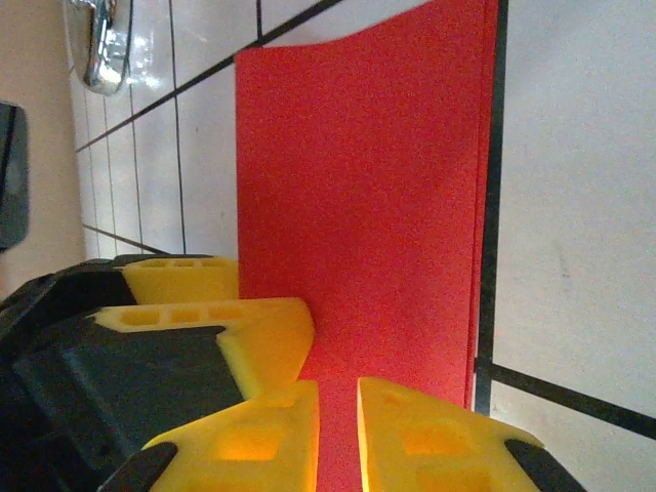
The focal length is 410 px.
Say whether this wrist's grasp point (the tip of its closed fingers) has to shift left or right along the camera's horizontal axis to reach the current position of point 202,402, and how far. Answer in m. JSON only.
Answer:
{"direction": "left", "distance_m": 0.035}

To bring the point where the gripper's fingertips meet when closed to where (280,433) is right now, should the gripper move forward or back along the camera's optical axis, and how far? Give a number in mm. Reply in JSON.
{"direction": "back", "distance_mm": 26}

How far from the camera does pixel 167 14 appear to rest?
0.233 m

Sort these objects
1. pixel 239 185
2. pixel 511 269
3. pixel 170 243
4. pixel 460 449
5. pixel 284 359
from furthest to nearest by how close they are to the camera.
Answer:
pixel 170 243, pixel 239 185, pixel 284 359, pixel 511 269, pixel 460 449

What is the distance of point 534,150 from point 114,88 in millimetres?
351

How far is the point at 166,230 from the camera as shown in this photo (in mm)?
272

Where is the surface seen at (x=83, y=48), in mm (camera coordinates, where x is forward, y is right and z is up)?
(324, -198, 163)

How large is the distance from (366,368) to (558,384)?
58 mm

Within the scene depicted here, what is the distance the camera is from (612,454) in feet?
0.249

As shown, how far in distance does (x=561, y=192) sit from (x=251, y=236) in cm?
11.3

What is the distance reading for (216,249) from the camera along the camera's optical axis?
210mm

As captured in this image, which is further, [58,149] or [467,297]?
[58,149]

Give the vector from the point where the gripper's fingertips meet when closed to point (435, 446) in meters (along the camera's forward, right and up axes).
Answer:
(-0.021, 0.017, -0.001)

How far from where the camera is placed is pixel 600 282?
75mm

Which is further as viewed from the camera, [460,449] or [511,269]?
[511,269]

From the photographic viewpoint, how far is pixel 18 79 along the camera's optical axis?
21.55 inches

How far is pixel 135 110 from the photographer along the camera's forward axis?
303mm

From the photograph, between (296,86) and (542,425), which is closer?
(542,425)

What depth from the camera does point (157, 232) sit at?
0.290 metres

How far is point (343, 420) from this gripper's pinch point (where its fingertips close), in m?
0.052

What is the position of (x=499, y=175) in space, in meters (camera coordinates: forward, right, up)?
(0.088, 0.037, 0.016)

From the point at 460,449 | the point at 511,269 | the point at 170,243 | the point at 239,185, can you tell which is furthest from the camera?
the point at 170,243

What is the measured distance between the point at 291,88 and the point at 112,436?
0.120 m

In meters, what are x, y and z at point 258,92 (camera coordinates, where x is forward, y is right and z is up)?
(0.156, -0.027, 0.061)

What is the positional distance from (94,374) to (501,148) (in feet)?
0.358

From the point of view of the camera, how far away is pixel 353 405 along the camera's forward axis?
13.4cm

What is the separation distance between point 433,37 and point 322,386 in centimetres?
11.5
